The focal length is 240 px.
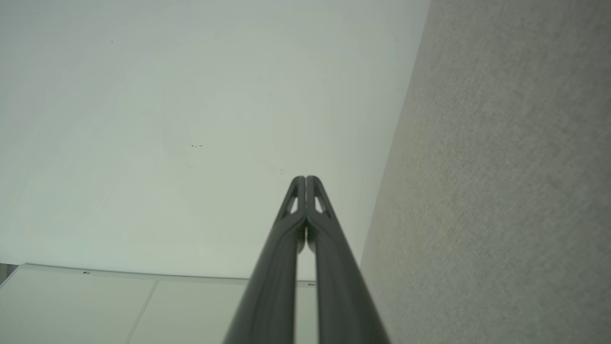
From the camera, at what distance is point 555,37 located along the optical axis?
0.123m

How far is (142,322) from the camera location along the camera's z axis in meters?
0.696

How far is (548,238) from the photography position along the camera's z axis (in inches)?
5.09

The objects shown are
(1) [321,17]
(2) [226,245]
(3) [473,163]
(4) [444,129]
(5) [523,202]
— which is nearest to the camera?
(5) [523,202]

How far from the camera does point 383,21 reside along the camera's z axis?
1.579 ft

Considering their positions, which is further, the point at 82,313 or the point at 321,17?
the point at 82,313

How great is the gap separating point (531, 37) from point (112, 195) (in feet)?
3.230

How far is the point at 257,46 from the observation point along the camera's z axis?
0.515m

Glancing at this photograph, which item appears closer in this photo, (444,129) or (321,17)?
(444,129)

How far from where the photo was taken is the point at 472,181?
0.623ft

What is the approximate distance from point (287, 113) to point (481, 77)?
0.465 m

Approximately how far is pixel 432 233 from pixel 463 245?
0.159 ft

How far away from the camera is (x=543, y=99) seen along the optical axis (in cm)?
13.2

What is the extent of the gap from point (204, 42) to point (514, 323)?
0.643 metres

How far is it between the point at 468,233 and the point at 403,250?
14.3 centimetres

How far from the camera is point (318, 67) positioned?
537 mm

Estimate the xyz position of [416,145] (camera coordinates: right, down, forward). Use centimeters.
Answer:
(14.1, -3.0, 29.3)

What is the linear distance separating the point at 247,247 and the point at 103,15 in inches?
28.93

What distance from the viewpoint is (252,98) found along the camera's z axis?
1.901 feet

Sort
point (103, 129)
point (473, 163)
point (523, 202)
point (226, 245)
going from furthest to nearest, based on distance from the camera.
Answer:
point (226, 245), point (103, 129), point (473, 163), point (523, 202)

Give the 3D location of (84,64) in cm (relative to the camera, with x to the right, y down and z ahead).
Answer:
(-52.1, -24.6, 52.4)

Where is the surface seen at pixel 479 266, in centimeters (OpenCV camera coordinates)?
(14.0, 7.8, 18.0)

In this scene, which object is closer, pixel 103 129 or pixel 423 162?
pixel 423 162
